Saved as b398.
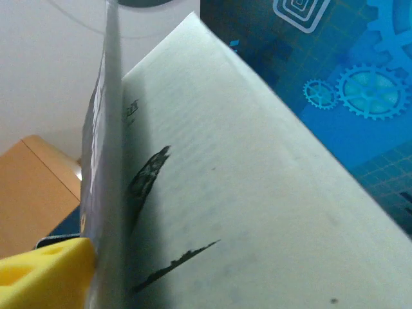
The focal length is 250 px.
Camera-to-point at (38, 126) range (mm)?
1758 millimetres
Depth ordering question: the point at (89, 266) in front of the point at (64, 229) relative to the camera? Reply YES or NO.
YES
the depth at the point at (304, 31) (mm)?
465 millimetres
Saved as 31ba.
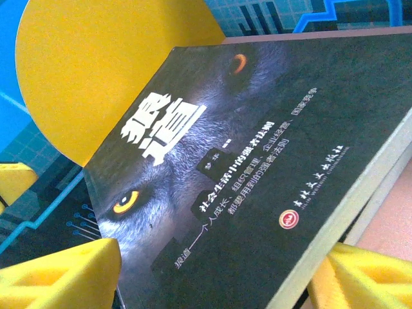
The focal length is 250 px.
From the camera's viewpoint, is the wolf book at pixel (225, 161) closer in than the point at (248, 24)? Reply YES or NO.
YES
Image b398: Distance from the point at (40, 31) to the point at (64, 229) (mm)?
1148 millimetres
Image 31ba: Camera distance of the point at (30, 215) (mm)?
734 millimetres
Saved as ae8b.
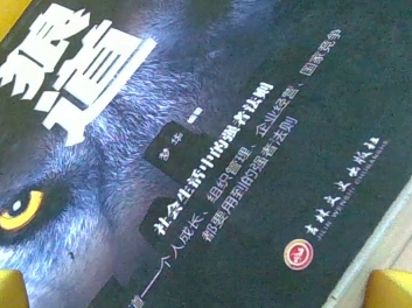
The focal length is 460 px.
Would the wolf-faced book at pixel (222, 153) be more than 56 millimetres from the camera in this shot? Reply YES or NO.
YES
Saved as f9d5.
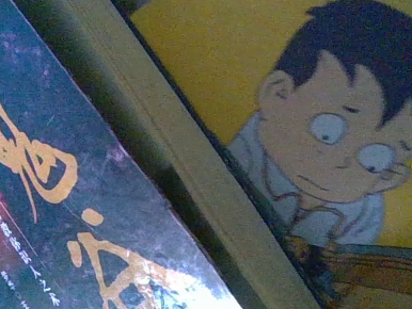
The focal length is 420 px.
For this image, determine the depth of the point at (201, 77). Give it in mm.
107 millimetres
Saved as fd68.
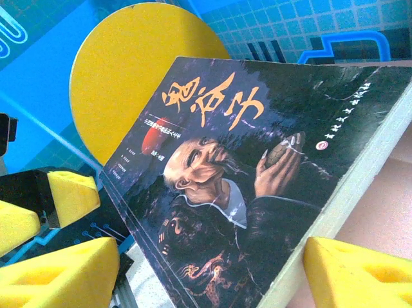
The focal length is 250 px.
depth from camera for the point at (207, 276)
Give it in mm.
105 millimetres
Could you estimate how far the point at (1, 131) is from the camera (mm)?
222 millimetres
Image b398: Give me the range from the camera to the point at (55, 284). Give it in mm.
72 millimetres
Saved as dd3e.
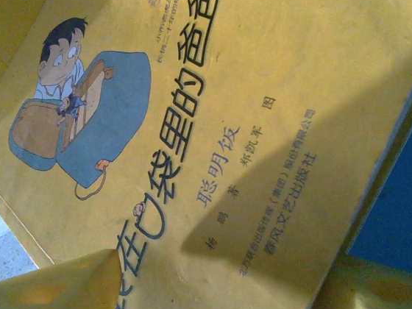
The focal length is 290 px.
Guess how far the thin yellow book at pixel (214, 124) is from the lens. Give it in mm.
90 millimetres
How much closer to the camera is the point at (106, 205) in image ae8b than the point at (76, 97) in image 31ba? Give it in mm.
84 millimetres
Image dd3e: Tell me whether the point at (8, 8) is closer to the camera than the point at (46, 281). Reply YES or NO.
NO
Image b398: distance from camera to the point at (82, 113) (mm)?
1966 millimetres
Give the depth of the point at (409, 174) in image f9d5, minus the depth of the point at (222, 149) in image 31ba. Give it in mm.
-31 millimetres
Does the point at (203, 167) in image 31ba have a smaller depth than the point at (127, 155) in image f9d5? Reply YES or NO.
NO
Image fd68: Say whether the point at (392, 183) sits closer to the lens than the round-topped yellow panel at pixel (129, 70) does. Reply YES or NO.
NO
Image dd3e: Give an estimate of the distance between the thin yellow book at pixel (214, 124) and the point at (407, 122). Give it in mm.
50 millimetres
